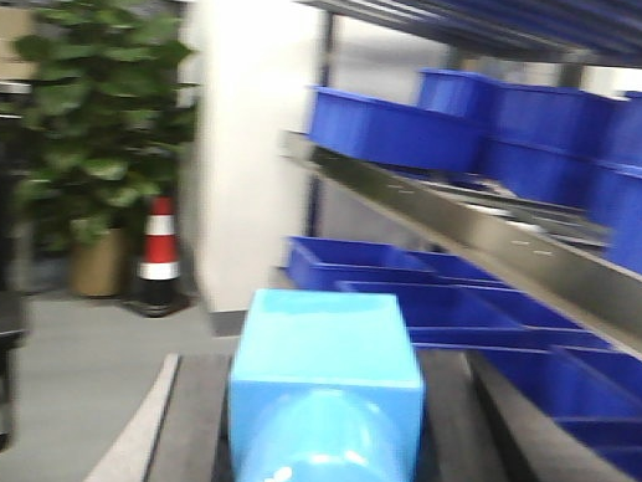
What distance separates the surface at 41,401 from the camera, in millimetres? 2618
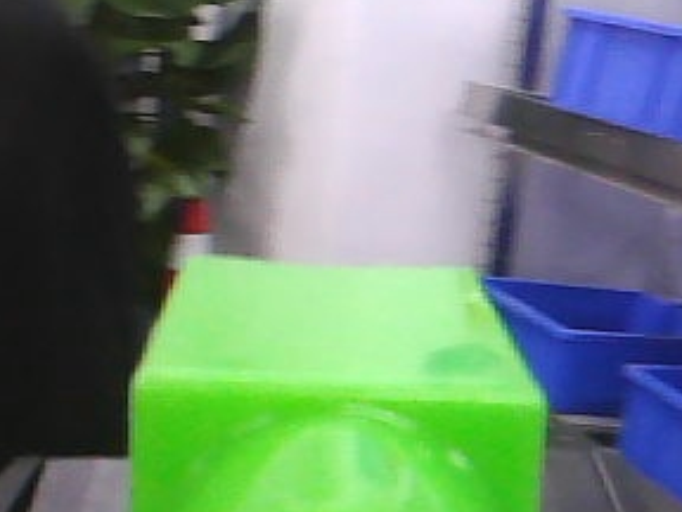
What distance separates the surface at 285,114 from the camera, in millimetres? 2557
